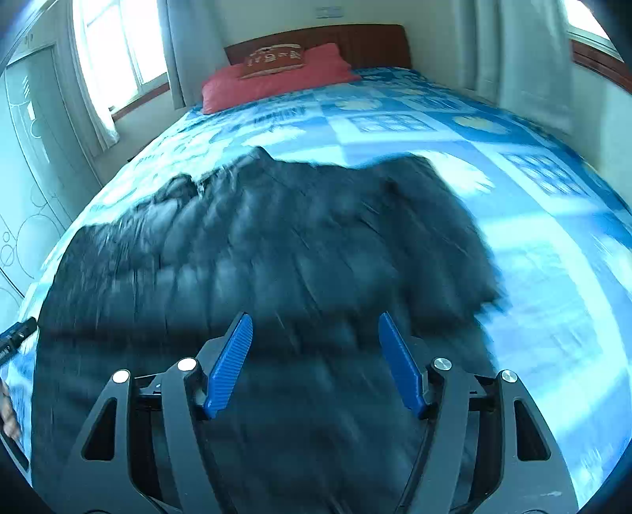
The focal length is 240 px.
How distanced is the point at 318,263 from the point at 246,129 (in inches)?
22.25

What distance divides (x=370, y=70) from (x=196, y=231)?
4.851 feet

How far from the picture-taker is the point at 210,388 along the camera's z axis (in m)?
0.06

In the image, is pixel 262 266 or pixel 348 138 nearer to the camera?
pixel 262 266

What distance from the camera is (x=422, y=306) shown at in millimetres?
148

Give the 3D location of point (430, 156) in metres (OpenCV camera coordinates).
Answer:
(0.178, -0.156, 0.329)

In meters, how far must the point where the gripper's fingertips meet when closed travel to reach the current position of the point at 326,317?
0.03

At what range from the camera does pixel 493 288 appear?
148 millimetres

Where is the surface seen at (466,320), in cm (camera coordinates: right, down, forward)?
(10.3, 4.4, 14.0)

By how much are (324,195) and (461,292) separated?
15.3cm

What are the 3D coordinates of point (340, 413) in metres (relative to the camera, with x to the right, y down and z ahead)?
(0.014, 0.094, 0.122)

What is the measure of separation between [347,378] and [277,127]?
22.57 inches

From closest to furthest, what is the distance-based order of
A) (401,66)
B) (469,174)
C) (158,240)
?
(158,240) → (469,174) → (401,66)

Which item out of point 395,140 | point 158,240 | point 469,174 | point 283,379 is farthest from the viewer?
point 395,140

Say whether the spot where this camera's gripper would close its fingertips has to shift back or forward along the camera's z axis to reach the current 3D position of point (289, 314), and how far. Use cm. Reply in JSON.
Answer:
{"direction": "forward", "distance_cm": 3.0}

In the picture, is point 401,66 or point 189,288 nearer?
point 189,288

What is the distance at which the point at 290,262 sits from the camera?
0.601ft

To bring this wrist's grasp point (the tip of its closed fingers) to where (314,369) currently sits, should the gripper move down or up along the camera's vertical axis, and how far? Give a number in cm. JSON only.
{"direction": "down", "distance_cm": 3.6}

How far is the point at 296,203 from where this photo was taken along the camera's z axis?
232 mm

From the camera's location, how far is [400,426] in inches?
4.30

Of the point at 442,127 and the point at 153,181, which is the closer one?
the point at 442,127

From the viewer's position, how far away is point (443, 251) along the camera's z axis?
165mm

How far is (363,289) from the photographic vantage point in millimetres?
160

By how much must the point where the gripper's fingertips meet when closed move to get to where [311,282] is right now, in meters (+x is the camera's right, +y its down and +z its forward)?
(-0.005, -0.018, 0.040)

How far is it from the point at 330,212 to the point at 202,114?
1.27m

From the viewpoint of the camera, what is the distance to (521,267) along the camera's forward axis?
0.17m

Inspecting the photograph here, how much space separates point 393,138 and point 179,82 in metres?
1.58
